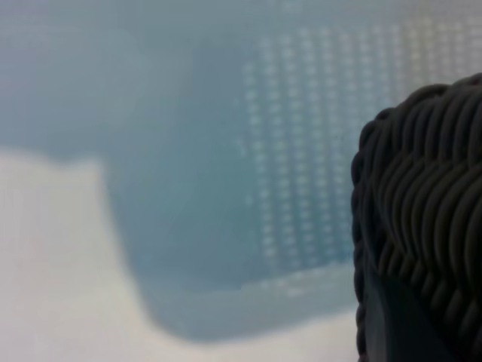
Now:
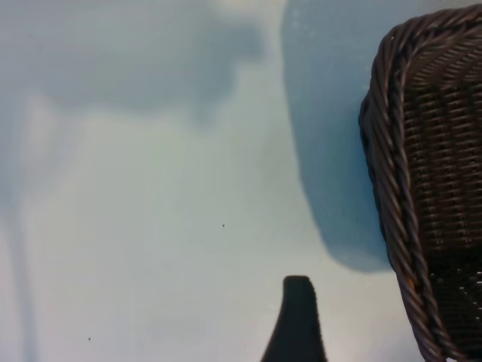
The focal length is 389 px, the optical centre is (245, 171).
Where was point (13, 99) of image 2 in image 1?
out of view
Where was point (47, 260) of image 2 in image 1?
out of view
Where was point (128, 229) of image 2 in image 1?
out of view
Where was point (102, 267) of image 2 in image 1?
out of view
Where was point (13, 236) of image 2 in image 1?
out of view
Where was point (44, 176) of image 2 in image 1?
out of view
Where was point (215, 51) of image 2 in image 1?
out of view
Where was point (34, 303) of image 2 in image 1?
out of view
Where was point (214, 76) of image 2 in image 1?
out of view
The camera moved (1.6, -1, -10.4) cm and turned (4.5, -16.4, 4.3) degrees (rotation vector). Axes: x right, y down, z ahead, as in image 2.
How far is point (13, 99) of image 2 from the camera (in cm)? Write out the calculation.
Match in image 1: out of view, so can't triangulate
Estimated depth ~ 28.1 cm
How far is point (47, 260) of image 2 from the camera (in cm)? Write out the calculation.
Match in image 1: out of view, so can't triangulate
Estimated depth ~ 28.7 cm
